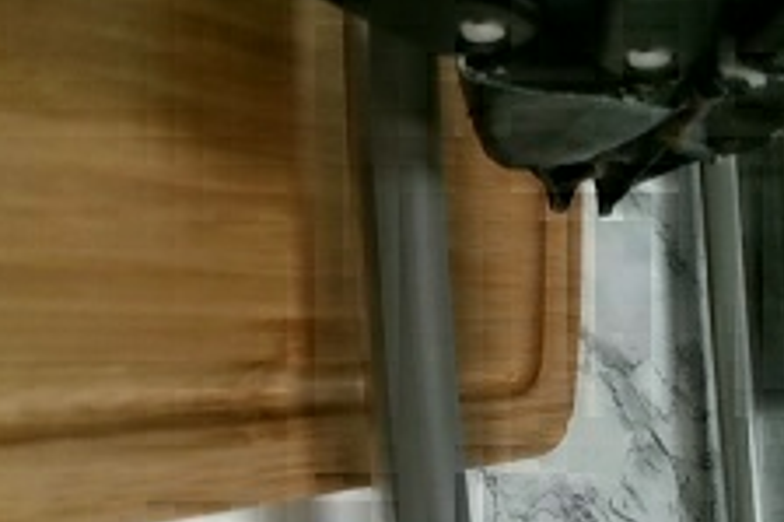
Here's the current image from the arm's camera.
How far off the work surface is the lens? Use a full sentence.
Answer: The lens's height over the work surface is 16.4 centimeters.
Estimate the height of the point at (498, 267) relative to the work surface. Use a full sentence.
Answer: Measured up from the work surface, the point at (498, 267) is at 2.0 centimeters.
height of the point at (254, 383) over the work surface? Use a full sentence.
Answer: Relative to the work surface, the height of the point at (254, 383) is 1.9 centimeters.
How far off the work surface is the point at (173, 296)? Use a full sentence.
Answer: Relative to the work surface, the height of the point at (173, 296) is 1.9 centimeters.
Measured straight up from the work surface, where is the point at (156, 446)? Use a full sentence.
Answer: The point at (156, 446) is 1.8 centimeters above the work surface.
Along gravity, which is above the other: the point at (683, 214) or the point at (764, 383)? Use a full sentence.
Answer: Of the point at (683, 214) and the point at (764, 383), the point at (764, 383) is higher.
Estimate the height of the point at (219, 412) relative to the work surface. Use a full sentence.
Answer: Measured up from the work surface, the point at (219, 412) is at 1.9 centimeters.
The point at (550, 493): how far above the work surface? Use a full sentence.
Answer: The point at (550, 493) is 0.0 centimeters above the work surface.
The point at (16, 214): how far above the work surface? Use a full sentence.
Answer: The point at (16, 214) is 1.9 centimeters above the work surface.
